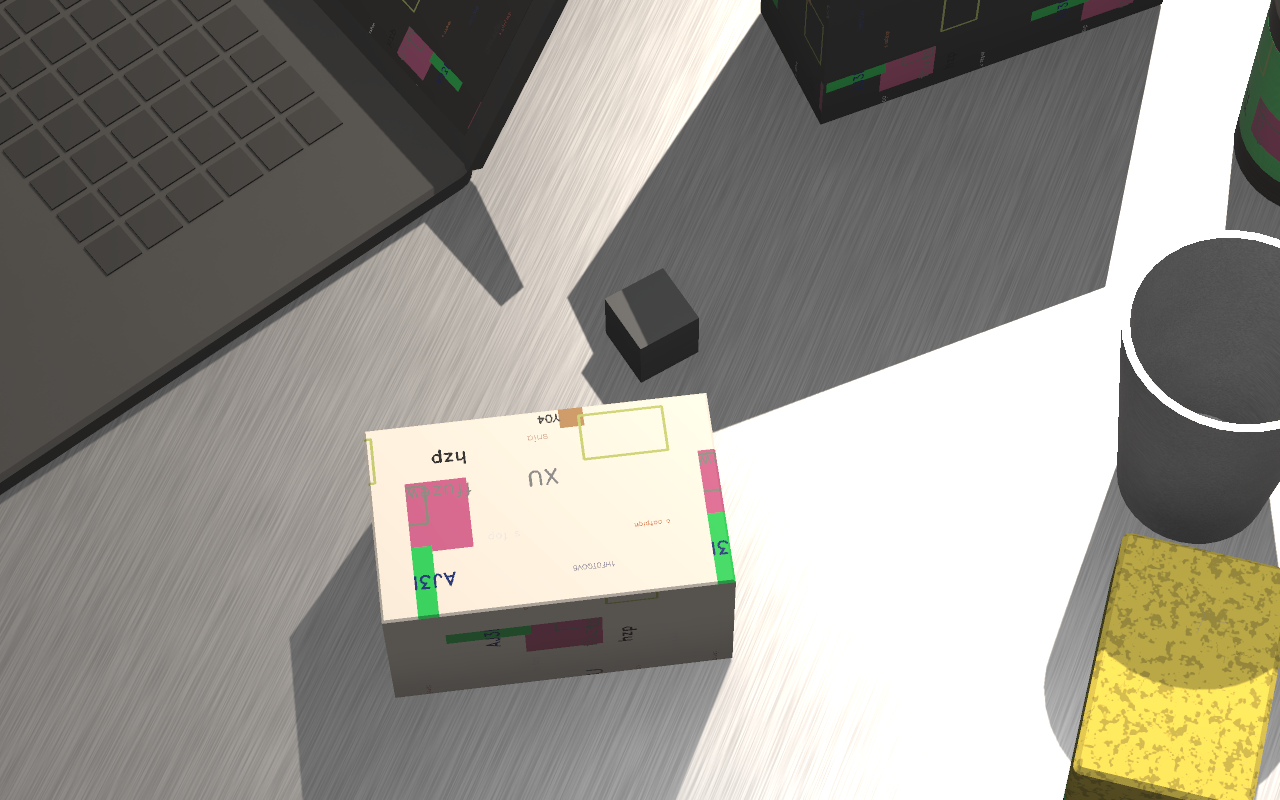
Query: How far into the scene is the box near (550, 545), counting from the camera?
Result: About 110.5 cm from the camera.
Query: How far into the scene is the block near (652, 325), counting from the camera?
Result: About 119.2 cm from the camera.
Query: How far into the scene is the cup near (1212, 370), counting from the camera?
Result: About 117.5 cm from the camera.
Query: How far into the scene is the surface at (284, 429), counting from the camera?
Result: About 120.1 cm from the camera.
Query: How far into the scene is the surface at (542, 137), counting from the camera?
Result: About 126.4 cm from the camera.
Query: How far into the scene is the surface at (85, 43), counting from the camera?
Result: About 127.2 cm from the camera.
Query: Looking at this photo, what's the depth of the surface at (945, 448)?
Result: Close to 119.5 cm.
